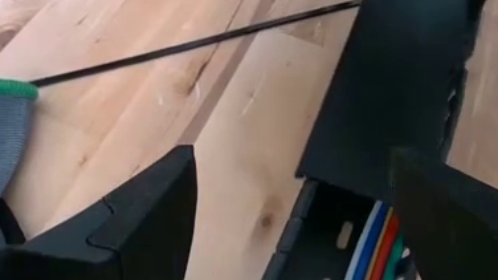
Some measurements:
**Question:** To push the thin black ziptie near x=191, y=45 toward the flat black lid near x=401, y=49, which side of the thin black ziptie near x=191, y=45 does my hand go on, left or right, from the camera's view? Return JSON.
**Answer:** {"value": "left"}

**Question:** If the robot turned its wrist camera as little as possible so that the flat black lid near x=401, y=49 ended up dead centre, would it turn right or left? Return JSON.
**Answer:** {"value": "right"}

